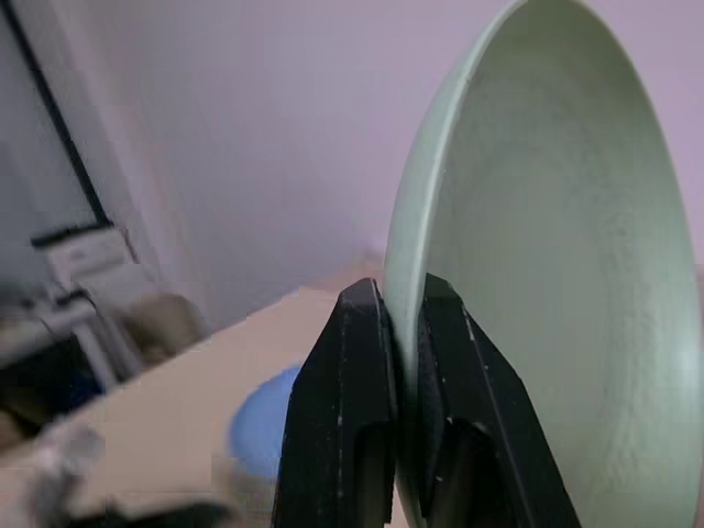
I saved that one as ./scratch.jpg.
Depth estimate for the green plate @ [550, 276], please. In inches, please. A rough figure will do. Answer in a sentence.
The range from the camera to the green plate @ [550, 276] is 6 in.
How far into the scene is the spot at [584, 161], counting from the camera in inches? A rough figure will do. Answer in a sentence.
The spot at [584, 161] sits 6 in from the camera.
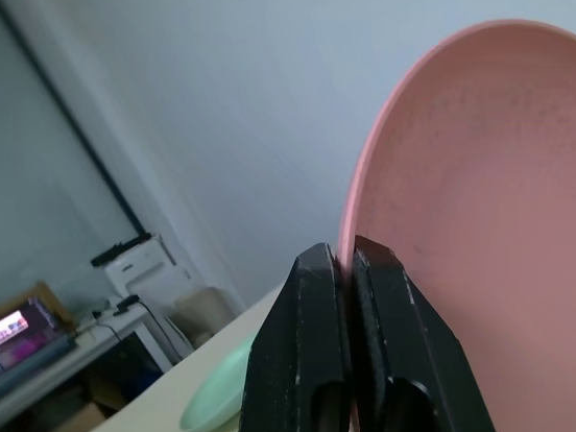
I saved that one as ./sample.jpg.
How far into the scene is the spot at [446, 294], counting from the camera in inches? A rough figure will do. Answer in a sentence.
The camera is separated from the spot at [446, 294] by 5 in.
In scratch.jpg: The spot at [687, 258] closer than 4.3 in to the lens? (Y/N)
N.
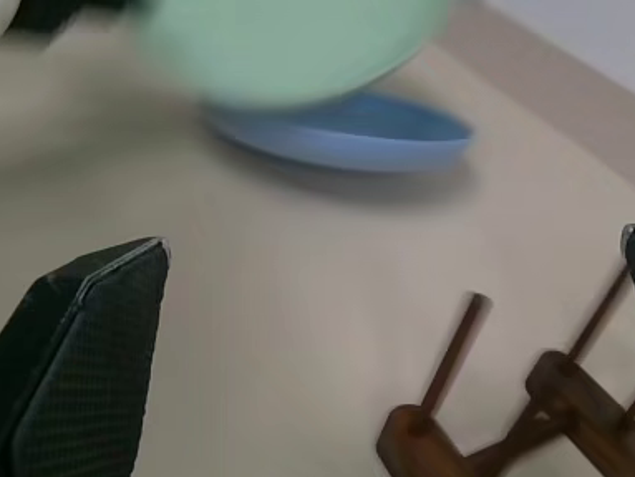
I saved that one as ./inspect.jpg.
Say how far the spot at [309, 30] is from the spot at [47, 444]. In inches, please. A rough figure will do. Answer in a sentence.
The distance from the spot at [309, 30] to the spot at [47, 444] is 15 in.
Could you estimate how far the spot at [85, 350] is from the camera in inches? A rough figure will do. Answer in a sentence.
The spot at [85, 350] has a depth from the camera of 3 in.
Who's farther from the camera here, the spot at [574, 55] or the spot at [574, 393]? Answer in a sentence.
Between the spot at [574, 393] and the spot at [574, 55], the one that lies farther from the camera is the spot at [574, 55].
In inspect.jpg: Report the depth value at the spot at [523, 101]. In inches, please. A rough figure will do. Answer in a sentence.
Judging by eye, the spot at [523, 101] is 24 in from the camera.
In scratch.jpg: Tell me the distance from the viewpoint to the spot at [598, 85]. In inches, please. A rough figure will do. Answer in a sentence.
The camera sees the spot at [598, 85] at a depth of 6 in.
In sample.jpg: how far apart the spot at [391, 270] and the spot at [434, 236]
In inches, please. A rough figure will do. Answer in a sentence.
Between the spot at [391, 270] and the spot at [434, 236], the distance is 2 in.
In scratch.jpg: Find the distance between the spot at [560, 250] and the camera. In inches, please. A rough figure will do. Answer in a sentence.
The spot at [560, 250] lies at roughly 6 in from the camera.
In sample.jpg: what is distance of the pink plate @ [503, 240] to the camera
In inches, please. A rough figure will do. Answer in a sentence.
The range from the camera to the pink plate @ [503, 240] is 5 in.
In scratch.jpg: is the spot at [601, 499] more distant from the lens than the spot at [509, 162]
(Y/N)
Y.
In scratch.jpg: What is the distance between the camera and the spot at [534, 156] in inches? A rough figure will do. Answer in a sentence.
Judging by eye, the spot at [534, 156] is 6 in from the camera.
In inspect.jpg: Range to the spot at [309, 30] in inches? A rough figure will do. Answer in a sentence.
The spot at [309, 30] has a depth from the camera of 17 in.
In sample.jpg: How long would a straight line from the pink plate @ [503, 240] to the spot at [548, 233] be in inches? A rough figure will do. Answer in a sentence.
The distance from the pink plate @ [503, 240] to the spot at [548, 233] is 1 in.
